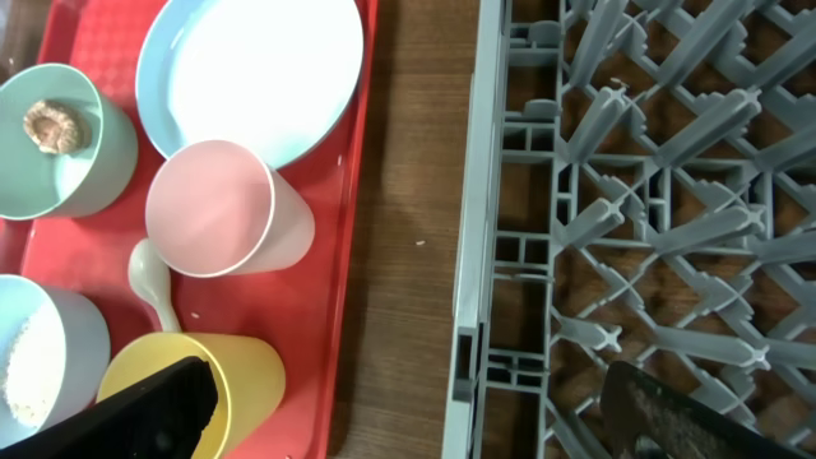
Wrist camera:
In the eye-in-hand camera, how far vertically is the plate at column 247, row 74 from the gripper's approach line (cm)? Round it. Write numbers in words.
Five centimetres up
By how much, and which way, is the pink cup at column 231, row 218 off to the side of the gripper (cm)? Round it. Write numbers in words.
Twelve centimetres to the left
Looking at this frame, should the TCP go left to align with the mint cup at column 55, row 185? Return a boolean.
True
